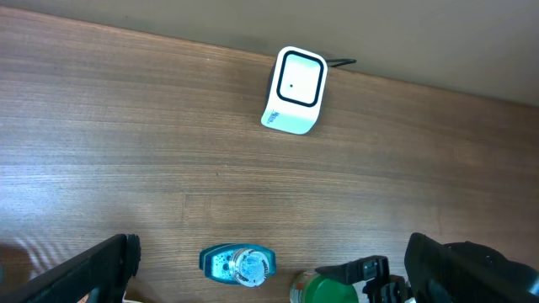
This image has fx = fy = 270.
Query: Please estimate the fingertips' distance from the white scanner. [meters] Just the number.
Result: 0.385
